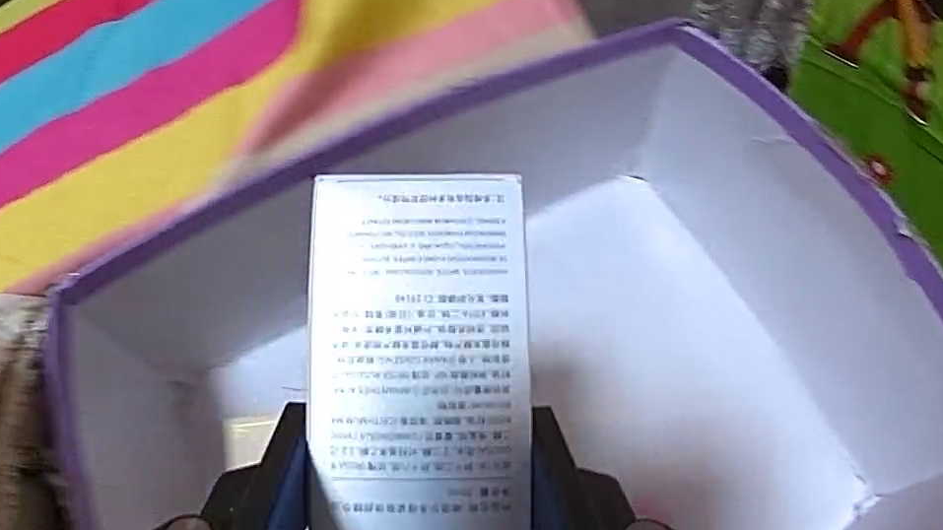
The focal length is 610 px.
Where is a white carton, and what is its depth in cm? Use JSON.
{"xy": [420, 338], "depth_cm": 10.5}
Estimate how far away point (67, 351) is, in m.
0.186
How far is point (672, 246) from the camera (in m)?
0.305
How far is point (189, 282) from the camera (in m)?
0.227
